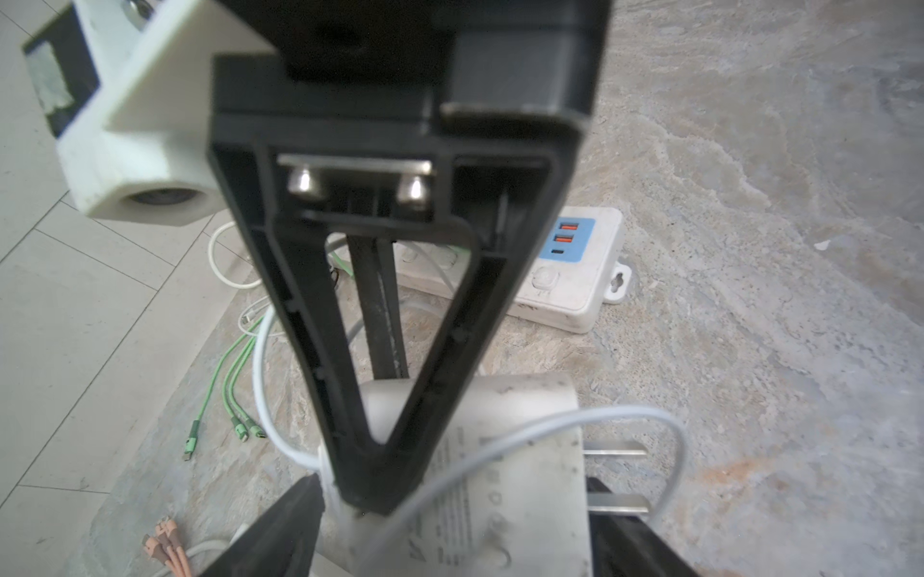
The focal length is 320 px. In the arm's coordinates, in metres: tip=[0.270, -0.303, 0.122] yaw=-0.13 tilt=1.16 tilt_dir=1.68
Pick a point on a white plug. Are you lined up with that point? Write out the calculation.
White plug: at (530, 395)
Where the gripper would land if it went straight down: (443, 493)
Error right in the picture ≈ 0.034 m
Error up in the picture ≈ 0.013 m
Picture right, in the arm's axes = (cos(yaw), sin(yaw)) = (cos(-0.13), sin(-0.13)) = (0.992, -0.130)
Picture up, in the arm's axes = (-sin(yaw), cos(yaw)) = (0.130, 0.992)
Move = error right × picture right + error up × picture up = 0.034 × (0.992, -0.130) + 0.013 × (0.130, 0.992) = (0.035, 0.008) m
Goal = tip + move = (0.270, -0.303) + (0.035, 0.008) = (0.305, -0.295) m
Length of the move = √(0.035² + 0.008²) = 0.036 m
Lined up (within 0.02 m)? 0.036 ≥ 0.02, so no
